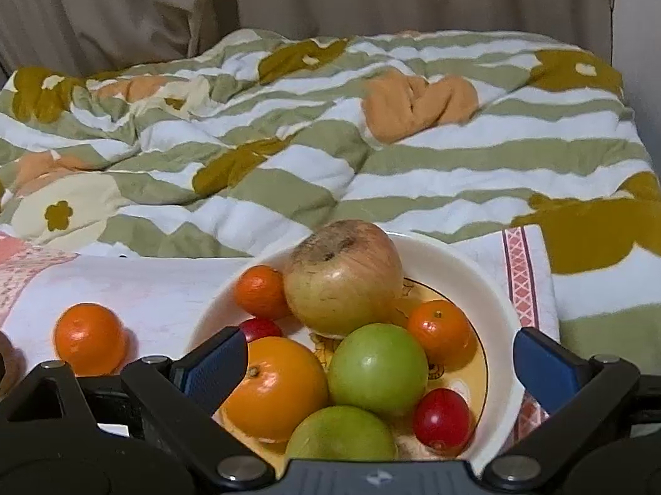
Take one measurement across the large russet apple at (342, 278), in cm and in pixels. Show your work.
Real size ≈ 6.9 cm
Opposite edges: (285, 297), (400, 259)
Size in pixels = √((400 - 285)² + (297 - 259)²) = 121 px
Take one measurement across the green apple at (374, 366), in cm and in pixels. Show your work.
Real size ≈ 5.0 cm
Opposite edges: (333, 355), (428, 382)
Size in pixels = √((428 - 333)² + (382 - 355)²) = 99 px
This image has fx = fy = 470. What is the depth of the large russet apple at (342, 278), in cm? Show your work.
Distance from the camera = focal length × real size / size in pixels = 470 × 6.9 / 121 = 26.8 cm
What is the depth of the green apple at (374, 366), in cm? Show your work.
Distance from the camera = focal length × real size / size in pixels = 470 × 5.0 / 99 = 23.7 cm
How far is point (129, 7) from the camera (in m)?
1.18
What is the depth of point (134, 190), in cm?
77.2
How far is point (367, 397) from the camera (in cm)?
21.6
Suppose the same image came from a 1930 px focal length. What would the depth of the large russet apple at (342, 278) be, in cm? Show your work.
Distance from the camera = focal length × real size / size in pixels = 1930 × 6.9 / 121 = 110.1 cm
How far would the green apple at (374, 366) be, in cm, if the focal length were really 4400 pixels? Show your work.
Distance from the camera = focal length × real size / size in pixels = 4400 × 5.0 / 99 = 222.2 cm
